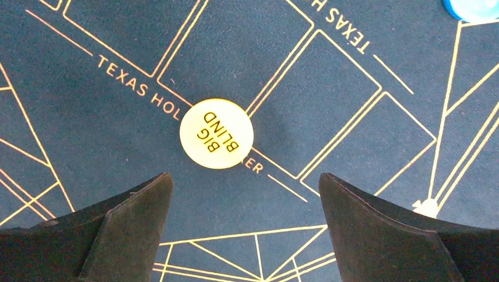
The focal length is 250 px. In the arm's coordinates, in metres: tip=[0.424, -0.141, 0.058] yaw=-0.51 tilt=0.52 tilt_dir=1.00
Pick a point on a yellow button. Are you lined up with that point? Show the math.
Yellow button: at (215, 133)
Going straight down, the gripper lands at: (246, 152)
Offset right in the picture: about -0.021 m
Offset up in the picture: about 0.015 m
Picture right, in the arm's axes = (cos(yaw), sin(yaw)) = (cos(-0.51), sin(-0.51)) = (0.873, -0.488)
Picture up, in the arm's axes = (-sin(yaw), cos(yaw)) = (0.488, 0.873)
Move = offset right * picture right + offset up * picture up = -0.021 * (0.873, -0.488) + 0.015 * (0.488, 0.873) = (-0.011, 0.023) m
Goal = tip + move = (0.424, -0.141) + (-0.011, 0.023) = (0.413, -0.118) m
Distance to move = sqrt((-0.011)^2 + 0.023^2) = 0.025 m
Lined up (within 0.02 m)? 0.025 >= 0.02, so no
